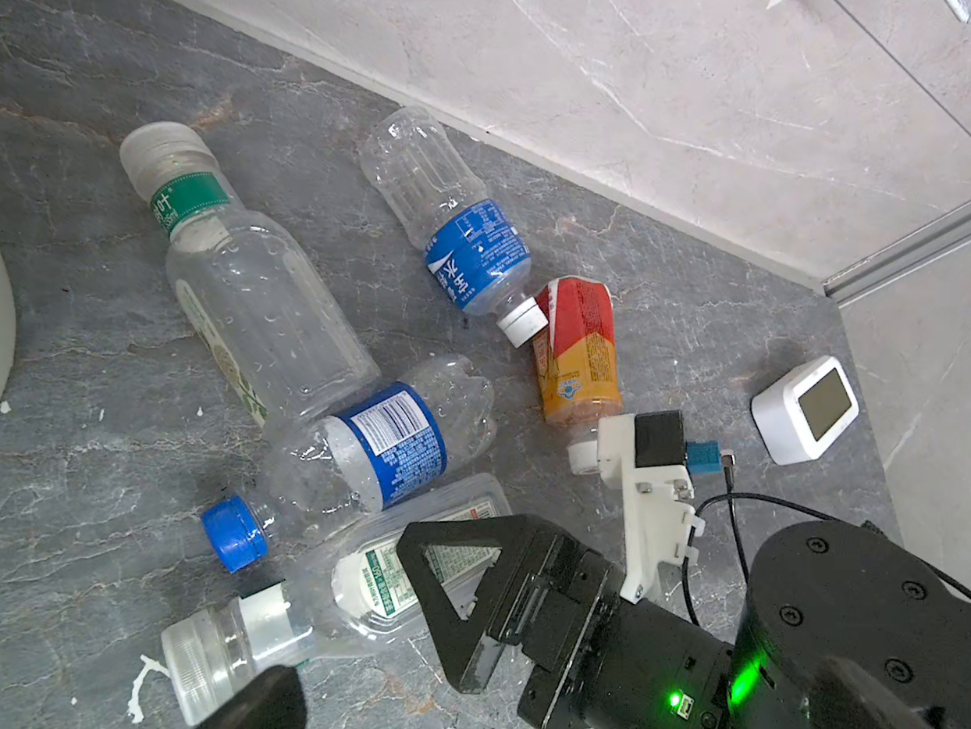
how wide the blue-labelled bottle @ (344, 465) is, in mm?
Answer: approx. 51 millimeters
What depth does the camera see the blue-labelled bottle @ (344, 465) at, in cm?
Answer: approx. 26.0 centimeters
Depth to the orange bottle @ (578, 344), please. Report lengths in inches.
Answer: approx. 14.8 inches
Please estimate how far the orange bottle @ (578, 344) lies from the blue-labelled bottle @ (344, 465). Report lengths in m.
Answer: approx. 0.180 meters
